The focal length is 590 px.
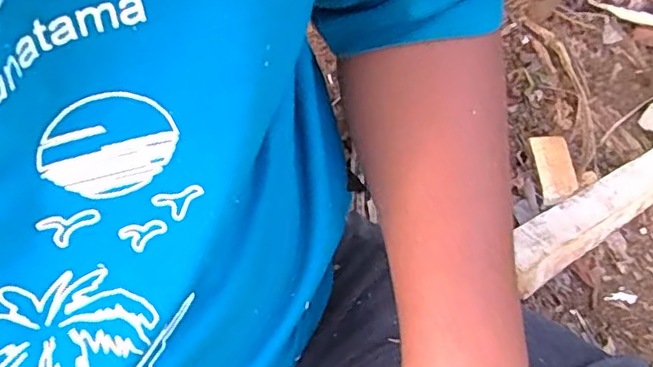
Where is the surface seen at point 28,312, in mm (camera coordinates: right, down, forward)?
(-93, 41, 193)

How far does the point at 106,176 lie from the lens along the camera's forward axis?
7.52 inches

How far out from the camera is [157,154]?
0.623ft

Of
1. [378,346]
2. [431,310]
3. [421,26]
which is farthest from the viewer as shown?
[378,346]

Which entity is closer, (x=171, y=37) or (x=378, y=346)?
(x=171, y=37)

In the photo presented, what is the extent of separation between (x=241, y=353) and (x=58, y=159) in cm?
10.9

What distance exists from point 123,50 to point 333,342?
237 mm

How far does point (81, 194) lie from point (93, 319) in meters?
0.041

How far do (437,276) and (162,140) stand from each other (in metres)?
0.127

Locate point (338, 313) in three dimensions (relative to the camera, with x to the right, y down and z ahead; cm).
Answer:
(0.9, 8.4, 37.4)

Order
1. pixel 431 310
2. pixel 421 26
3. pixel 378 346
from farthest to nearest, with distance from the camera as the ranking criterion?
pixel 378 346, pixel 421 26, pixel 431 310

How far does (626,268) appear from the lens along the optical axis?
2.153 ft

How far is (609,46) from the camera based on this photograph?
83.3 centimetres

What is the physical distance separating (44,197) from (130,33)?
0.056m

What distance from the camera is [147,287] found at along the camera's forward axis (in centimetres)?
19.9

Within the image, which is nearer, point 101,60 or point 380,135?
point 101,60

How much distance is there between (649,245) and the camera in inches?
26.74

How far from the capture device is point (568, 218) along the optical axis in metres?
0.644

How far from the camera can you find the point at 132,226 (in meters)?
0.194

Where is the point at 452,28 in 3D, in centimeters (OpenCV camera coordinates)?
(5.9, -7.1, 27.9)

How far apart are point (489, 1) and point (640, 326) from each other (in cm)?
49.8

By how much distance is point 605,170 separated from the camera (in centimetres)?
73.7
